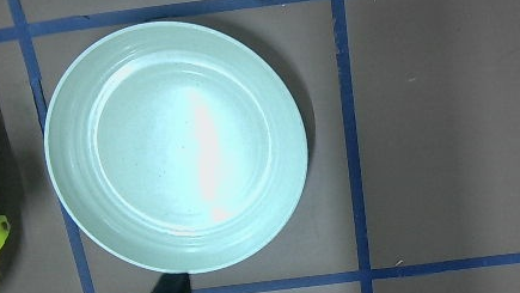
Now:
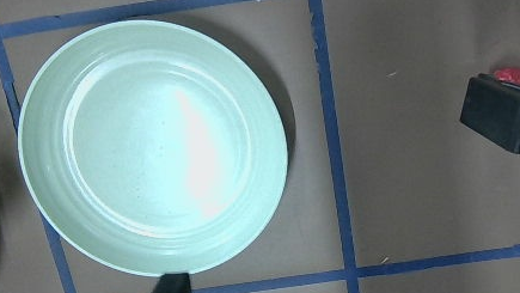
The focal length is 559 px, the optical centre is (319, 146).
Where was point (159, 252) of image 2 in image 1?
[178, 250]
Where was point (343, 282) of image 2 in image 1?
[357, 284]
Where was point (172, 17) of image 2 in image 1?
[199, 19]
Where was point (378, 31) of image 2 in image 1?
[398, 38]
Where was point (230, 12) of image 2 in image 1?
[255, 16]
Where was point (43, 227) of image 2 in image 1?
[64, 222]
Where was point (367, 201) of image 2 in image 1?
[383, 204]
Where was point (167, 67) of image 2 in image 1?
[192, 68]
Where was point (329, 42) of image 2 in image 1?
[350, 47]
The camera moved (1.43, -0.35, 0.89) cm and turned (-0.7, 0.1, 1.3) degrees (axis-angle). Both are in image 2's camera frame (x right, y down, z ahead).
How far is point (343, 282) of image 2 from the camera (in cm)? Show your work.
Same point in image 1: (357, 284)
Lens distortion: small
With the camera's turn undone = (357, 284) rotated by (0.7, -0.1, -1.3) degrees = (359, 276)
Disparity in x = 359 - 343 = 16 px
Pixels from centre = 359 - 319 = 40 px
Depth = (focal length * move right - pixels from centre * move ahead) / disparity = (559 * 1.43 - 40 * 0.89) / 16 = (799.37 - 35.6) / 16 = 763.77 / 16 = 47.7 cm
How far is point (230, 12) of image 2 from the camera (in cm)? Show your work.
Same point in image 1: (255, 16)
Lens distortion: small
With the camera's turn undone = (255, 16) rotated by (0.7, -0.1, -1.3) degrees = (251, 10)
Disparity in x = 251 - 230 = 21 px
Pixels from centre = 251 - 319 = -68 px
Depth = (focal length * move right - pixels from centre * move ahead) / disparity = (559 * 1.43 - (-68) * 0.89) / 21 = (799.37 - (-60.52)) / 21 = 859.89 / 21 = 40.9 cm
